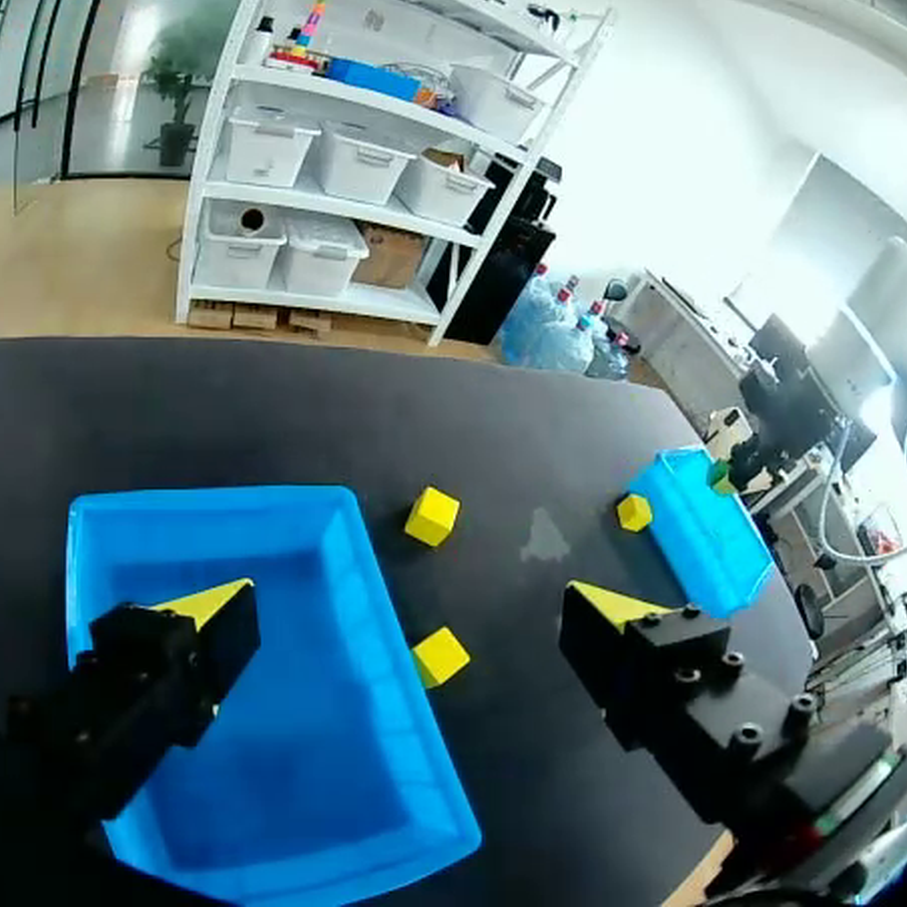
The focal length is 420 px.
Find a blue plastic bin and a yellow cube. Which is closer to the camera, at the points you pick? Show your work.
Blue plastic bin: pixel (301, 741), depth ≈ 20.0 cm
Yellow cube: pixel (432, 520), depth ≈ 31.7 cm
Depths: 20.0 < 31.7
Closer: blue plastic bin
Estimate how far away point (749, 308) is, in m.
2.603
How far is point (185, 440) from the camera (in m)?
0.306
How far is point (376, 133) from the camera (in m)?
1.347
